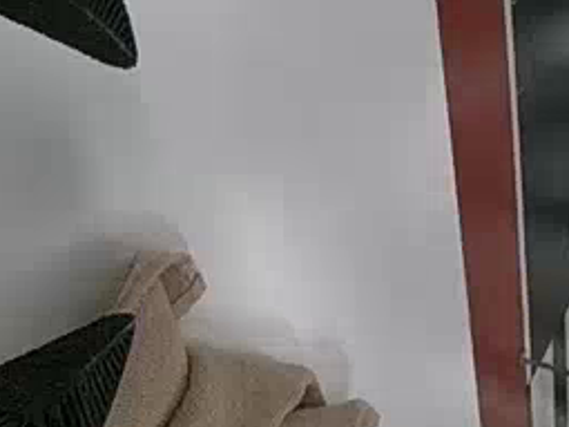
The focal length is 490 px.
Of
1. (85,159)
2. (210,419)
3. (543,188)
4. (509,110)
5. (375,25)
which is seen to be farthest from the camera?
(543,188)

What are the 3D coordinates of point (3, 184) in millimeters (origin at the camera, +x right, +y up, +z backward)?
(-119, 13, -216)

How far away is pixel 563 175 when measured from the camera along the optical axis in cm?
363.8

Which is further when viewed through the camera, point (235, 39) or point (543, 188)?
point (543, 188)

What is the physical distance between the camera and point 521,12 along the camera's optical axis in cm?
273.7

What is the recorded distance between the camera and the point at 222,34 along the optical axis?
0.29m

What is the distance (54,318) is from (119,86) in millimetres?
115

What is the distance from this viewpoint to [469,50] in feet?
7.56

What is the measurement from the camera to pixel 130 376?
26.2cm

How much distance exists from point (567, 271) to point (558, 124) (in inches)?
52.28

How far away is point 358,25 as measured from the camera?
373 mm

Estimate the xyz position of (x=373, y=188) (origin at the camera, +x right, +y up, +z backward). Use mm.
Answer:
(76, 21, -407)

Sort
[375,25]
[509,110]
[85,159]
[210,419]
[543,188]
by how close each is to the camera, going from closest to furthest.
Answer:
[85,159] → [210,419] → [375,25] → [509,110] → [543,188]

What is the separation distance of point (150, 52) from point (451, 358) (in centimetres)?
46.3

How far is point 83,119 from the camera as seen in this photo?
0.24 metres

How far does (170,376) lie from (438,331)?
0.33 m

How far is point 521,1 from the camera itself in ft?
8.94

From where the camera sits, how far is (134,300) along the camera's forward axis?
0.840 feet

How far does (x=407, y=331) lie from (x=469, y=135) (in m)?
2.15

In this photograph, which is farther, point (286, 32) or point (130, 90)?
point (286, 32)

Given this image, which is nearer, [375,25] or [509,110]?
[375,25]

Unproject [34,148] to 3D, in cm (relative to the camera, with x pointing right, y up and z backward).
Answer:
(-11.0, 2.9, -22.3)

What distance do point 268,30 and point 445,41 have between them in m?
2.06
